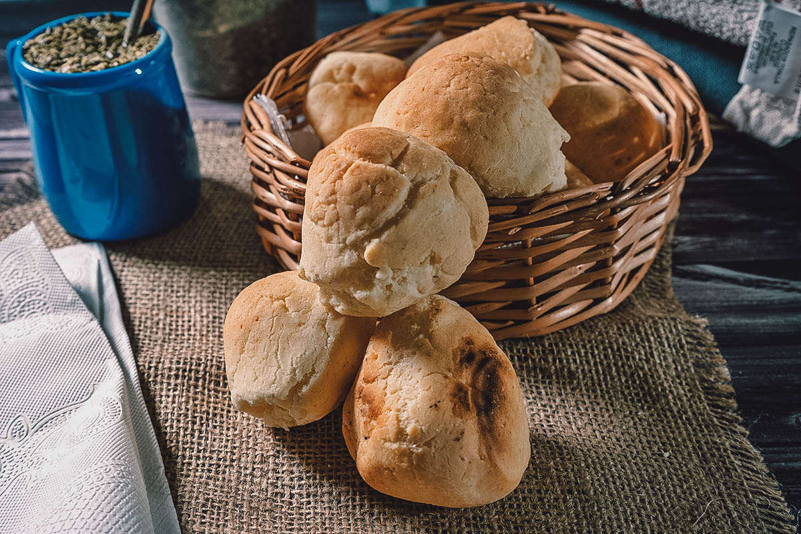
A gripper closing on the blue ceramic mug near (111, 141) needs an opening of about 72 mm.
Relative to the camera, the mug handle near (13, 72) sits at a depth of 402 mm.
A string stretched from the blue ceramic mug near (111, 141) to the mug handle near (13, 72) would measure 48 mm.
